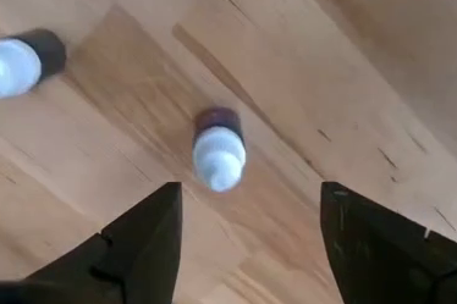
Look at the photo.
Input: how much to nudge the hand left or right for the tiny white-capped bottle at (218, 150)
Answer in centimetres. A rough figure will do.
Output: left 1 cm
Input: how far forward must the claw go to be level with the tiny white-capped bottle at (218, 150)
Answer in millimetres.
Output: 20 mm
